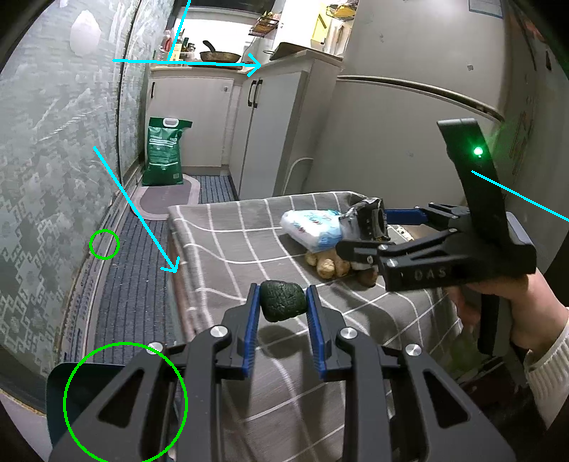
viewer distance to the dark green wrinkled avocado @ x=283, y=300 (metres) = 0.115
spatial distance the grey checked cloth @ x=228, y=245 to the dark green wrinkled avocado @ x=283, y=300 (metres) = 0.097
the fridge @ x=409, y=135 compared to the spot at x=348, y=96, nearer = fridge @ x=409, y=135
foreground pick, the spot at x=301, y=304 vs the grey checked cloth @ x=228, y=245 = spot at x=301, y=304
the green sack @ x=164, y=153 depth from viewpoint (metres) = 1.081
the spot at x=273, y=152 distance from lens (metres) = 0.636
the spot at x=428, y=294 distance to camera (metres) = 0.177
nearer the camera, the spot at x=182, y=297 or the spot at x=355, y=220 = spot at x=182, y=297
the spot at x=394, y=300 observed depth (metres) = 0.165
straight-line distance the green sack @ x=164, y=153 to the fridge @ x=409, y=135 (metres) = 1.243
